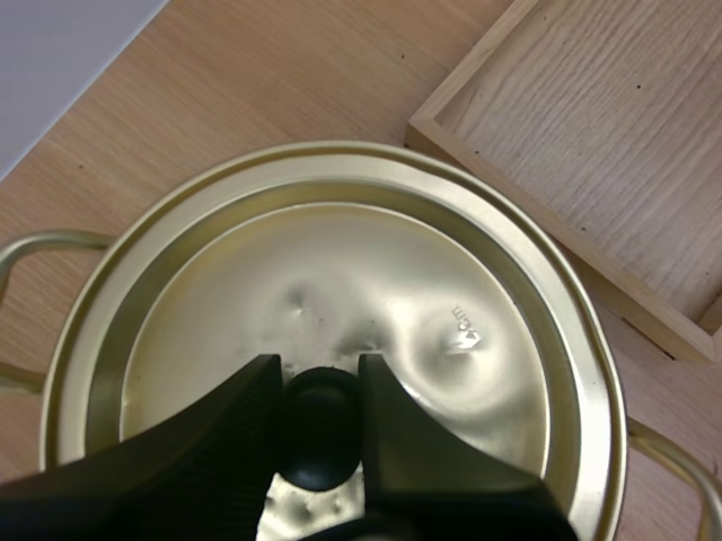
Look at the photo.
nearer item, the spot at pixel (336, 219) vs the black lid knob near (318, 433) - The black lid knob near (318, 433).
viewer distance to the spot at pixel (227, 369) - 14.0 cm.
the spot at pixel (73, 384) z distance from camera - 13.1 cm.
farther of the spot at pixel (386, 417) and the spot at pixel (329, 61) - The spot at pixel (329, 61).
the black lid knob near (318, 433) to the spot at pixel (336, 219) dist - 6.5 cm.
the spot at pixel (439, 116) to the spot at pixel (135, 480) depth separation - 13.5 cm.
